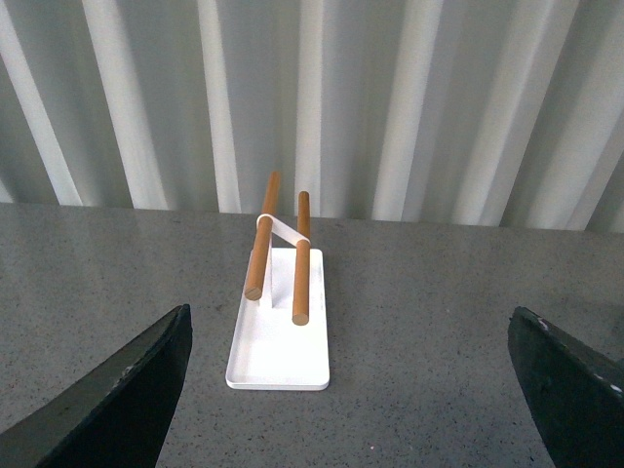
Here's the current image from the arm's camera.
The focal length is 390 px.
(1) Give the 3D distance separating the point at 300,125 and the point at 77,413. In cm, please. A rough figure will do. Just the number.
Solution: 61
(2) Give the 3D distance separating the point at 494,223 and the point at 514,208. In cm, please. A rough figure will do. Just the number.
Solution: 6
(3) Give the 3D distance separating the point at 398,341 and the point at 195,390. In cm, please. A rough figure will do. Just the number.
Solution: 23
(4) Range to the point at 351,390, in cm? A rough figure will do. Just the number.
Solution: 40
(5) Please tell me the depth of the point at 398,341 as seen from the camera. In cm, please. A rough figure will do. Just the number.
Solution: 46
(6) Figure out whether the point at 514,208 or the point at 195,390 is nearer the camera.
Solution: point at 195,390
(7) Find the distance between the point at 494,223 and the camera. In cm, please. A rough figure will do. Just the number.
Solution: 73
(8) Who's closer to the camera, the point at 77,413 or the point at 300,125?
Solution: point at 77,413
